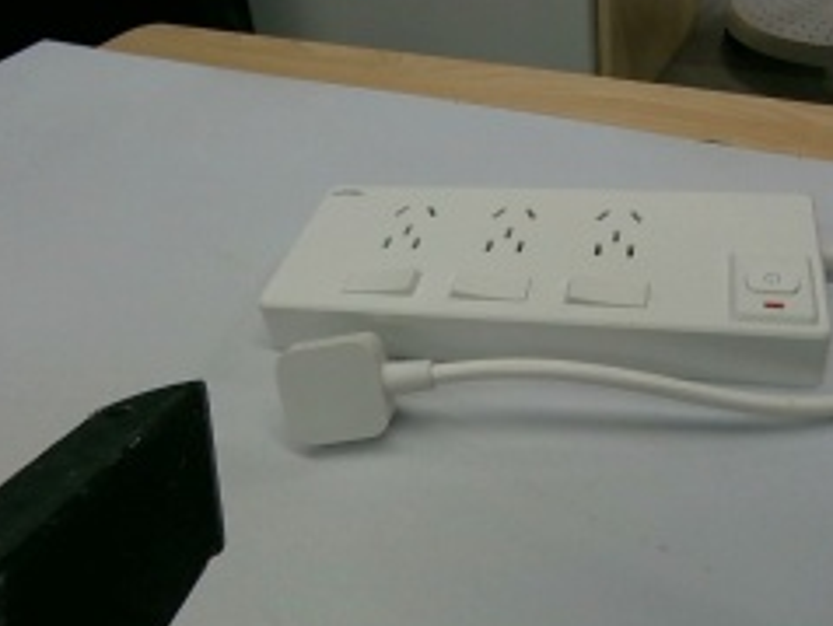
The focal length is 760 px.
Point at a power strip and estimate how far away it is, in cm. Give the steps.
Pixel: (652, 281)
Opposite edges: (286, 264), (824, 292)
Size in pixels = sqrt((824 - 286)^2 + (292 - 264)^2) = 539 px
Actual size ≈ 21.0 cm
Distance = focal length * actual size / size in pixels = 760 * 21.0 / 539 = 29.6 cm
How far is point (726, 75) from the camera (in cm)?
176.5
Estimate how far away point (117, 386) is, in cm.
31.0
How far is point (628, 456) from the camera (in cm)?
25.6
